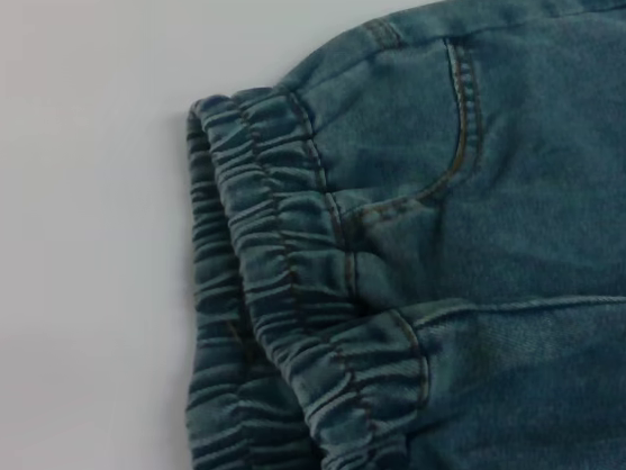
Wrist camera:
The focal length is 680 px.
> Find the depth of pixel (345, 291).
0.246 meters
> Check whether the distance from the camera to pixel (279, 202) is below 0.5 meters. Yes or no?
Yes
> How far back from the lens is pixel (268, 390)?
0.238 meters
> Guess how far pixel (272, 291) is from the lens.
0.242 meters
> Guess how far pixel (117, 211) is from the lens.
0.265 meters
